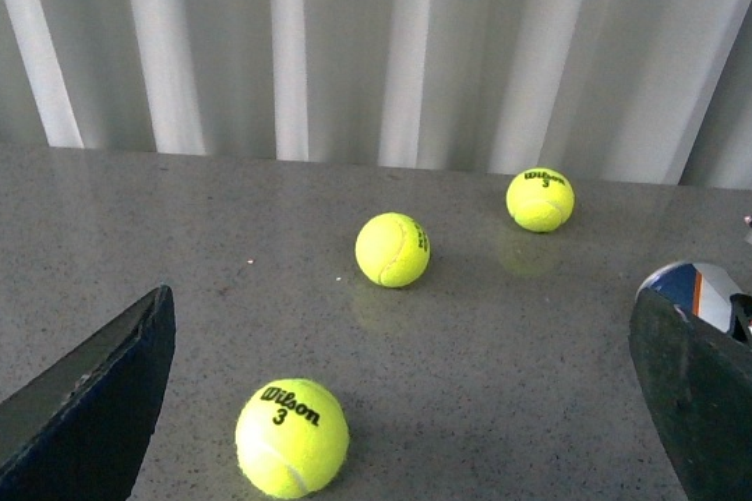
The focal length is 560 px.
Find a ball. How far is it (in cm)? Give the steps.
Pixel: (293, 437)
Endpoints: (236, 445), (348, 432)
Apparent size = √((348 − 236)² + (445 − 432)²) = 113 px
Actual size ≈ 6.7 cm
Depth = focal length × actual size ÷ apparent size = 560 × 6.7 ÷ 113 = 33.2 cm
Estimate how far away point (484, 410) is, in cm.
40.3
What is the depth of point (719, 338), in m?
0.084
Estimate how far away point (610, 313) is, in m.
0.502
